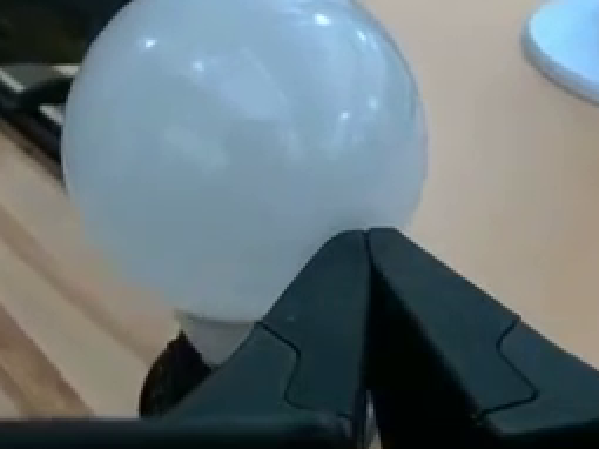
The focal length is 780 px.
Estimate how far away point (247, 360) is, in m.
0.069
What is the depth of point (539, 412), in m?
0.060
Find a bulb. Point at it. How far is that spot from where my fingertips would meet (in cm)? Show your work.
Where the fingertips would meet: pixel (384, 265), depth ≈ 10.9 cm
Bulb: pixel (245, 146), depth ≈ 12.1 cm
Ahead = object depth − fingertip depth = 12.1 − 10.9 = 1.2 cm
Right of the fingertips ≈ -2.0 cm
Down from the fingertips ≈ -1.6 cm
Distance = √(ahead² + right² + down²) = √(1.2² + (-2.0)² + (-1.6)²) = 2.8 cm
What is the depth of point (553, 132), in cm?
66.0
